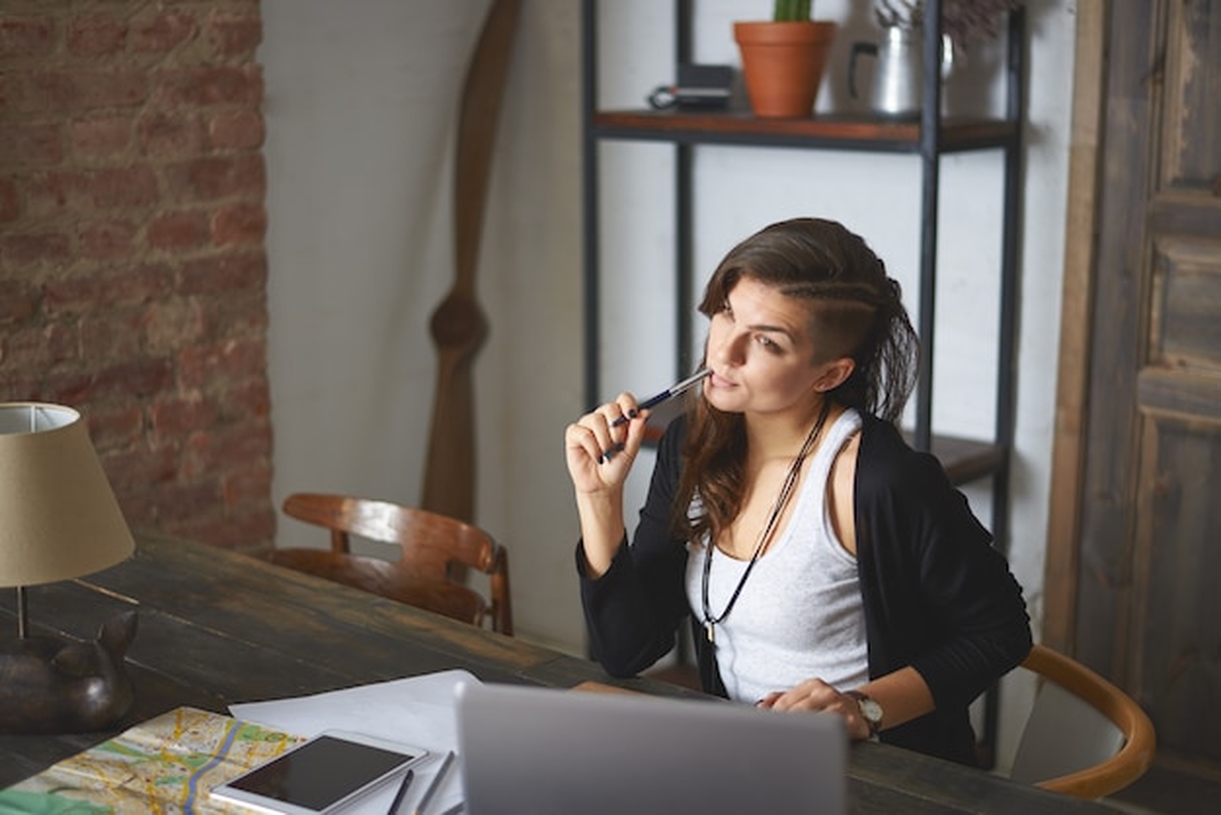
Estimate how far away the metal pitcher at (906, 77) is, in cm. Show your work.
Edges: (847, 70), (952, 70)
Real size ≈ 19.6 cm
Apparent size = 952 - 847 = 105 px
Focal length ≈ 1730 px
Depth = focal length × real size / apparent size = 1730 × 19.6 / 105 = 322.9 cm
